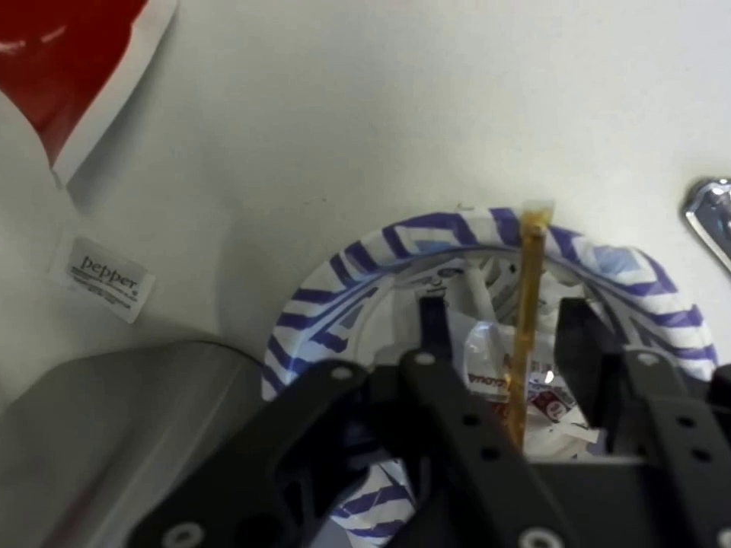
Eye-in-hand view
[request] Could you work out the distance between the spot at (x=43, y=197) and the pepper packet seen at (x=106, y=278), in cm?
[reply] Around 3.6 cm.
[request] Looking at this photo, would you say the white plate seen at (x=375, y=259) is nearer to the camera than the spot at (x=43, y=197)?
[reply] Yep.
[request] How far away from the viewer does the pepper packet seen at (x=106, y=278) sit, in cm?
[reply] Around 22.4 cm.
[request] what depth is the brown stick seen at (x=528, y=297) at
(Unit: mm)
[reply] Around 156 mm.
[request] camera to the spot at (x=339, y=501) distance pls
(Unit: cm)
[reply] Around 11.7 cm.
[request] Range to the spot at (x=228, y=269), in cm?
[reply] Around 21.4 cm.
